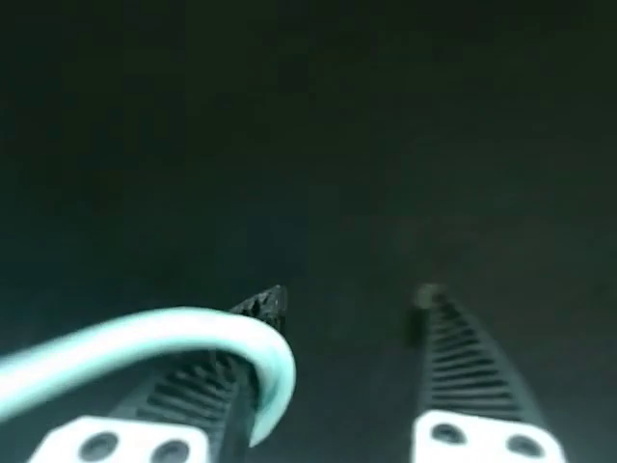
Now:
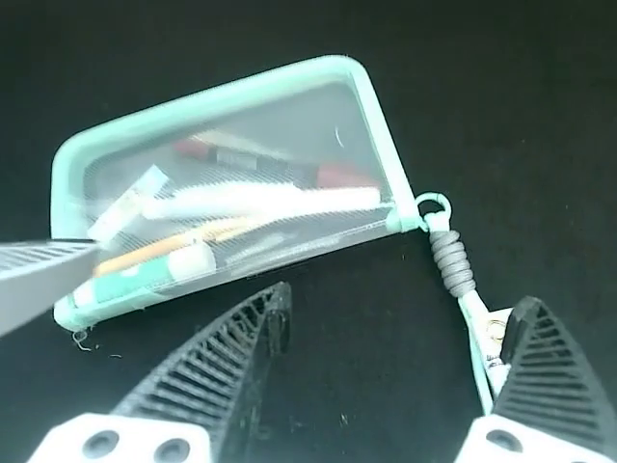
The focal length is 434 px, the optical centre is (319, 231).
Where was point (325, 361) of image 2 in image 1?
hidden
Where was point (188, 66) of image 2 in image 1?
out of view
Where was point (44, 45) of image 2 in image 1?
out of view
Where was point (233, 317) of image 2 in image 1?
on the gripper
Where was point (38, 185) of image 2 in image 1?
out of view
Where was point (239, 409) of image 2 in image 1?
on the gripper
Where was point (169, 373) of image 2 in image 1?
on the gripper
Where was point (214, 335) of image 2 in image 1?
on the gripper
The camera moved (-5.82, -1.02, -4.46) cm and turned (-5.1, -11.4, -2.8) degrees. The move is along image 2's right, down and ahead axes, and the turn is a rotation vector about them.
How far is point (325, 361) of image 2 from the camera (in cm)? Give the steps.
Same point in image 1: hidden, so can't triangulate
Depth by eye ≈ 25.0 cm
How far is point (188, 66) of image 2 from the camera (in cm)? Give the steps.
Same point in image 1: out of view, so can't triangulate
Depth by eye ≈ 32.2 cm
